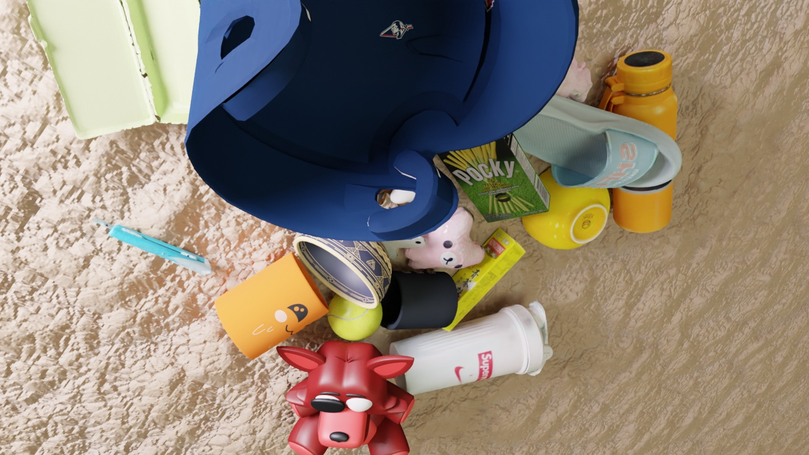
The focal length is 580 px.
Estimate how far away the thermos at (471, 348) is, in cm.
79.7
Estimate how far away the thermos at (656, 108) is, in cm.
73.8
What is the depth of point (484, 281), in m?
0.75
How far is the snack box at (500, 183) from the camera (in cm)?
66.5
